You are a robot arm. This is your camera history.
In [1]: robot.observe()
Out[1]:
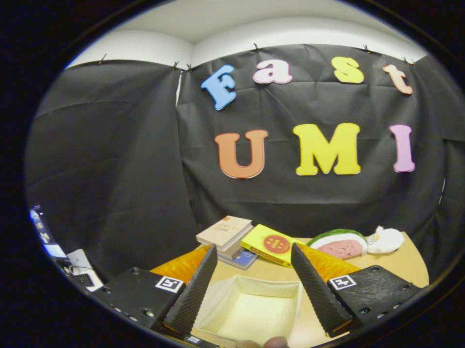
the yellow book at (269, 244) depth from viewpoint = 59 centimetres
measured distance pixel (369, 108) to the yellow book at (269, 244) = 99 centimetres
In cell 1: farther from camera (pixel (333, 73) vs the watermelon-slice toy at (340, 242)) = pixel (333, 73)
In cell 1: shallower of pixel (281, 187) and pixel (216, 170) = pixel (281, 187)
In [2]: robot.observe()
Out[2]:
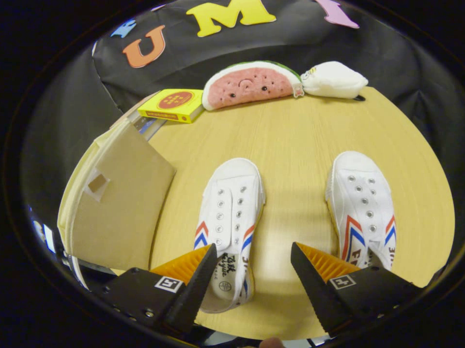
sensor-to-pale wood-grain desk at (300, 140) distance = 27 centimetres
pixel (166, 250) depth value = 21 centimetres
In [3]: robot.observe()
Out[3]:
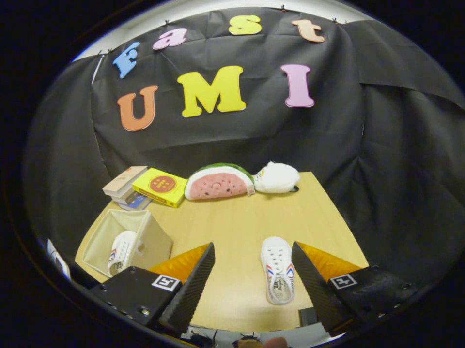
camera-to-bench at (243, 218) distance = 53 centimetres
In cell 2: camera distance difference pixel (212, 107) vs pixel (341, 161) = 27 centimetres
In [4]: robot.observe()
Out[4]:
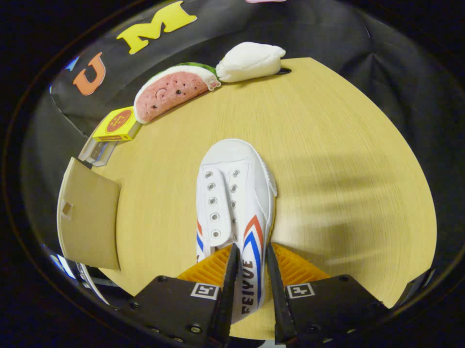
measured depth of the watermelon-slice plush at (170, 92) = 36 centimetres
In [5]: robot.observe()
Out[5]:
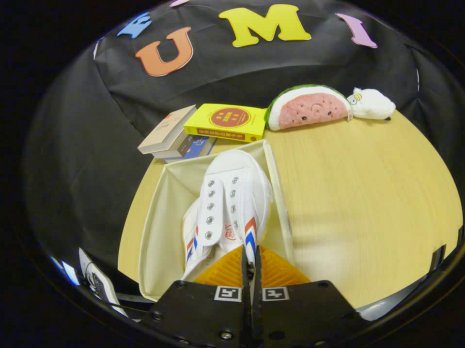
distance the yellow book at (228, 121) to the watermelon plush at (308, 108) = 26 centimetres
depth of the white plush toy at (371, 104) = 31 centimetres
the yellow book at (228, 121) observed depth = 49 centimetres
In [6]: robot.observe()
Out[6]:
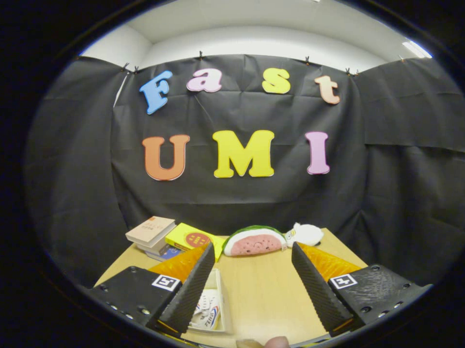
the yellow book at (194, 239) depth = 67 centimetres
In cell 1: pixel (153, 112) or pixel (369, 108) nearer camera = pixel (369, 108)
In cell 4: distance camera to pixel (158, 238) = 21 centimetres
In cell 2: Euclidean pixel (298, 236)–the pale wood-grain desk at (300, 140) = 20 centimetres
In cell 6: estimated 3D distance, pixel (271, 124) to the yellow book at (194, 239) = 85 centimetres
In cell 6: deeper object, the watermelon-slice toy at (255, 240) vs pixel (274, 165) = pixel (274, 165)
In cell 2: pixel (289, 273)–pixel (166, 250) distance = 19 centimetres
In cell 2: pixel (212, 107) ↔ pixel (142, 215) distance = 38 centimetres
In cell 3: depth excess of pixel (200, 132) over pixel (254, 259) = 50 centimetres
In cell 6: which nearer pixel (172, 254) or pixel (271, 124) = pixel (172, 254)
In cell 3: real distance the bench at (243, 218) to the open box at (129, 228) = 42 centimetres
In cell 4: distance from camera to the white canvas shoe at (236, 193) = 15 centimetres
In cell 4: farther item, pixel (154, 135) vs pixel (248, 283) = pixel (154, 135)
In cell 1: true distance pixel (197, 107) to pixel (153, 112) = 33 centimetres
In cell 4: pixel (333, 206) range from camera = 13 centimetres
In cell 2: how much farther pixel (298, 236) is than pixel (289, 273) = 3 centimetres
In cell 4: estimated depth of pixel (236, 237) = 13 centimetres
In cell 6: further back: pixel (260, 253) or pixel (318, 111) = pixel (318, 111)
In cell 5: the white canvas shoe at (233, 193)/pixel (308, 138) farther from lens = pixel (308, 138)
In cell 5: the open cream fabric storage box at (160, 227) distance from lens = 21 centimetres
